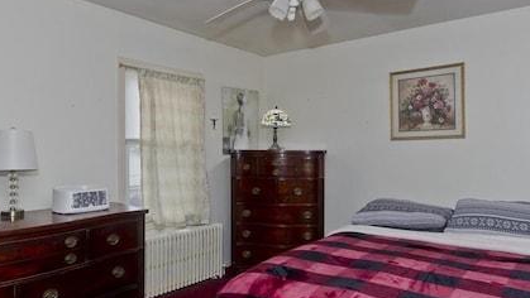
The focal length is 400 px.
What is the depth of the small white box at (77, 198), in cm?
258.6
